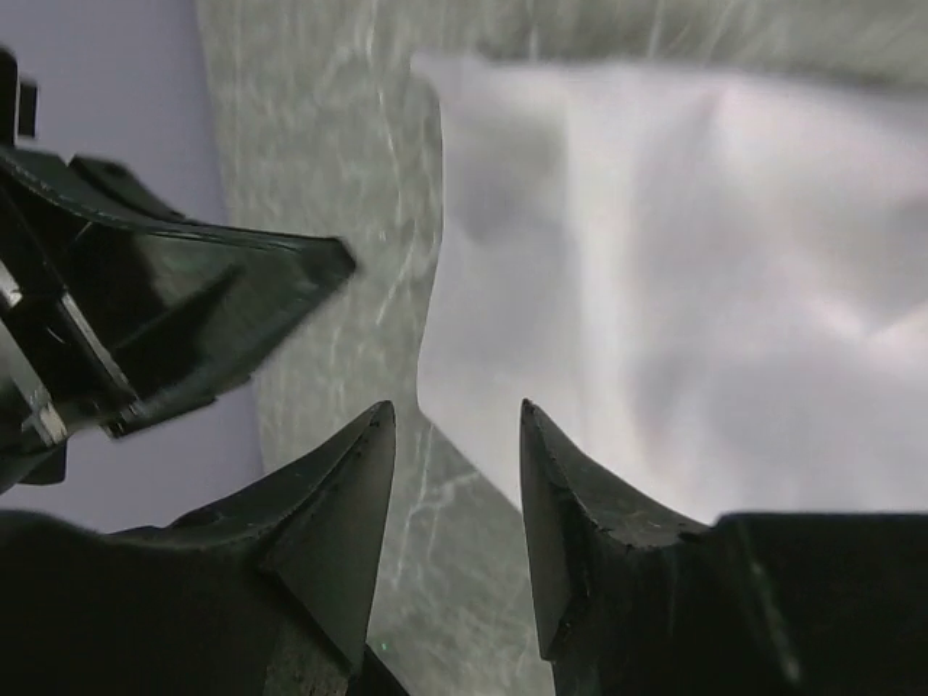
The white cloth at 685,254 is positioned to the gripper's right.
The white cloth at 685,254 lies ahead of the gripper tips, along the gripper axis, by 9 centimetres.
